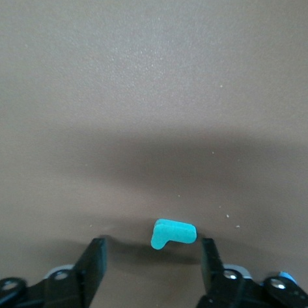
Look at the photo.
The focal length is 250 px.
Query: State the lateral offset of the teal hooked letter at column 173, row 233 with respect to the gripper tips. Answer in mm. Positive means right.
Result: 13
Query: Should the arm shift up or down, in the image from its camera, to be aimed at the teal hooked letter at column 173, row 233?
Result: up
